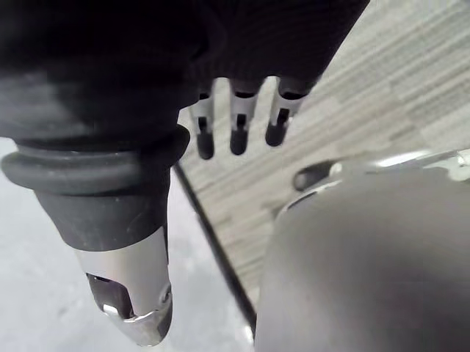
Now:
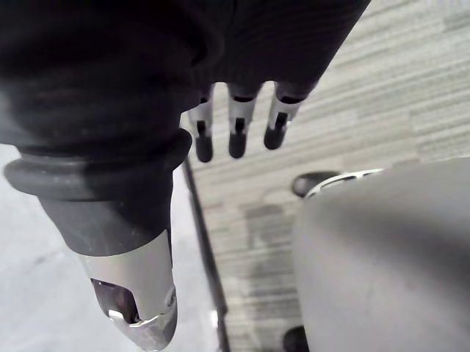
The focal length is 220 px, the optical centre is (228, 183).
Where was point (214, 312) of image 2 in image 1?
[247, 327]
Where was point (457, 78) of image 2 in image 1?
[429, 37]
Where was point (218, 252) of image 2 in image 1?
[238, 266]
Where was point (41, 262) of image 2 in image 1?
[60, 311]
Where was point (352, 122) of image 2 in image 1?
[336, 107]
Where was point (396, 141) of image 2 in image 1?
[385, 114]
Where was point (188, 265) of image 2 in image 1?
[210, 285]
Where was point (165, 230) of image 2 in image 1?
on the gripper
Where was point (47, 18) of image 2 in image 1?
on the gripper
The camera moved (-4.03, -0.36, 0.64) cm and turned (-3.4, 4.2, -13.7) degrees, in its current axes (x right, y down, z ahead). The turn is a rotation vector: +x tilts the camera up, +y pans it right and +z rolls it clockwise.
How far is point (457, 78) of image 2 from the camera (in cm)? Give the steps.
Match in image 1: (429, 37)
Lens distortion: too large to triangulate
Depth by eye ~ 46.2 cm
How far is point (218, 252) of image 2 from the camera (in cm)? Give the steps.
Match in image 1: (238, 266)
Lens distortion: small
With the camera's turn undone = (238, 266) rotated by (3.4, -4.2, 13.7) degrees = (204, 250)
Disparity in x = 204 - 218 = -14 px
Pixels from centre = 204 - 228 = -24 px
Depth = (focal length * move right - pixels from centre * move ahead) / disparity = (220 * (-4.03) - (-24) * 0.64) / (-14) = (-886.6 - (-15.36)) / (-14) = -871.24 / (-14) = 62.2 cm
